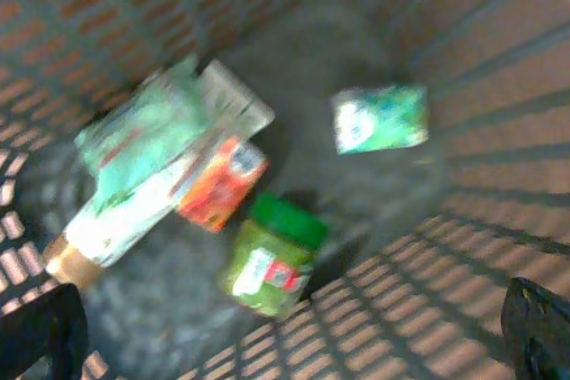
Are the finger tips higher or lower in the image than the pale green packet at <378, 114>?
Lower
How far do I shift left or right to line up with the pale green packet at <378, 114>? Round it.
Right: 7 cm
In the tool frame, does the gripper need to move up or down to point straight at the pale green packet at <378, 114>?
Down
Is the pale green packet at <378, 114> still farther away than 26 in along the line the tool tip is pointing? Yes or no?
No
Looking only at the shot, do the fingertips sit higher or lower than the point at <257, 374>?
Higher
